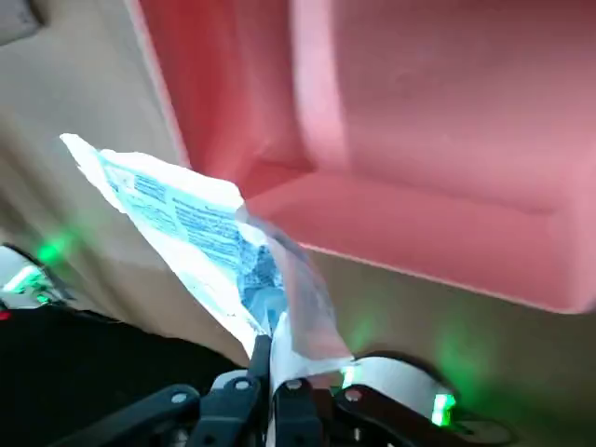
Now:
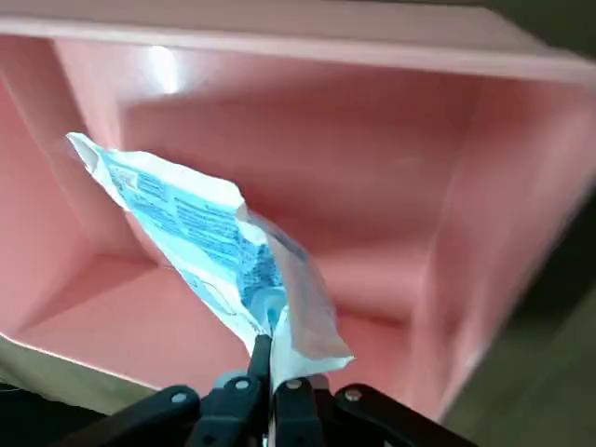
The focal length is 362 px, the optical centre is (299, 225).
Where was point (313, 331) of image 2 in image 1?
moved
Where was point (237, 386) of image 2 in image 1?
on the gripper
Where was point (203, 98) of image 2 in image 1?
out of view
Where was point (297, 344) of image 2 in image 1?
moved
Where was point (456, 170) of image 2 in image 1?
out of view
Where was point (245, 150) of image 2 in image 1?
[478, 28]
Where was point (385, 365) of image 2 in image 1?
[574, 242]
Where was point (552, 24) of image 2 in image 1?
out of view
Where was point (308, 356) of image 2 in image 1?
moved
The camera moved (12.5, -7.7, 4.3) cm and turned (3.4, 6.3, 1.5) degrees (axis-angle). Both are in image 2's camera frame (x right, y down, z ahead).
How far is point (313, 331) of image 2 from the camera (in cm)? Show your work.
Match in image 1: it moved, so can't triangulate
Depth by eye ≈ 13.6 cm
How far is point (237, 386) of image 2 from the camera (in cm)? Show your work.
Match in image 1: it moves with the camera, so can't triangulate
Depth by eye ≈ 10.7 cm
